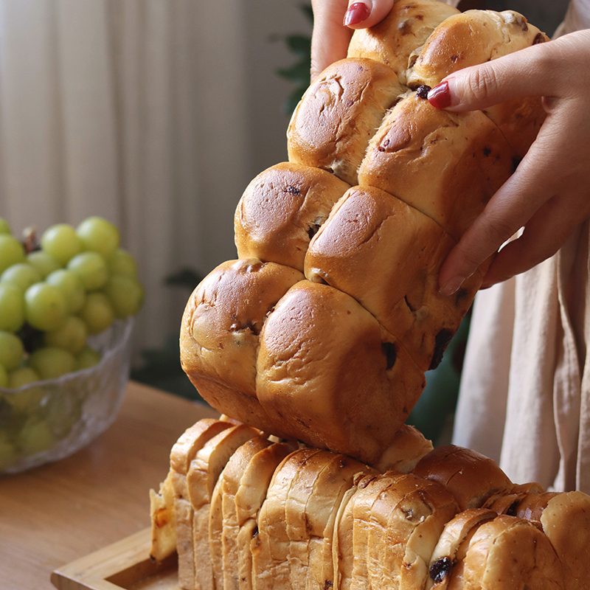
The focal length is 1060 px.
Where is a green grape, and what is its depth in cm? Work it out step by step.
Pixel: (45, 306)
Edges: (36, 283), (54, 329)
Size in pixels = √((54 − 36)² + (329 − 283)²) = 49 px
True size ≈ 2.8 cm
Depth = focal length × true size ÷ size in pixels = 1060 × 2.8 ÷ 49 = 60.6 cm
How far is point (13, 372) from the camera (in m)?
0.595
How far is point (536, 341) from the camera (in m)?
0.575
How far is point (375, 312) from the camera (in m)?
0.420
